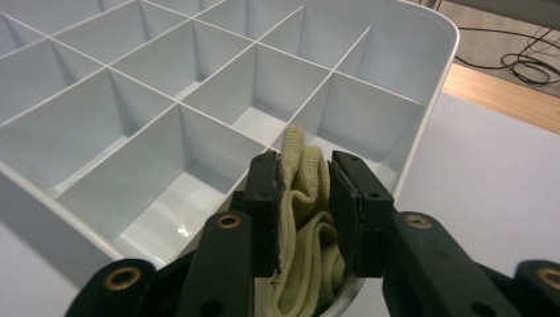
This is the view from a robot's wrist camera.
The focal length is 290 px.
Q: What depth would a depth sensor at the camera report for the spot at x=68, y=161? Round it.
A: 7 in.
Q: does the spot at x=194, y=185 exceed 4 in in distance from the camera
A: Yes.
Q: Tell me how far into the scene the compartment tray at x=423, y=119 sits, measured from the camera. Round it.
A: 5 in.
